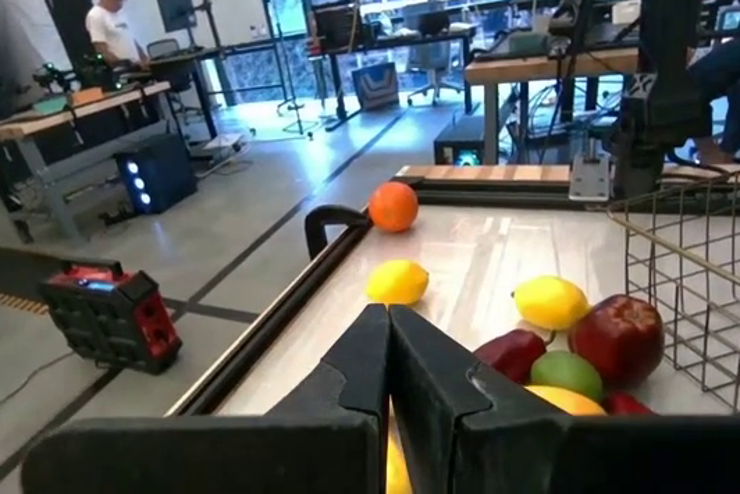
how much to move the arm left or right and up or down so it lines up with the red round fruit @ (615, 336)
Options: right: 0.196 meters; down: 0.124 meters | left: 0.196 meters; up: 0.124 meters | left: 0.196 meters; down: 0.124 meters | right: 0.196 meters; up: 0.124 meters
right: 0.196 meters; down: 0.124 meters
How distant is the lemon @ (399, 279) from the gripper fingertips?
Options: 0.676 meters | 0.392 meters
0.392 meters
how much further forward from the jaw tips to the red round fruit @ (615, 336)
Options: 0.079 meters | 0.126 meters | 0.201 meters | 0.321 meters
0.201 meters
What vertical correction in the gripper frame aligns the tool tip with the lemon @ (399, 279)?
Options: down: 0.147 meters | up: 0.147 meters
down: 0.147 meters
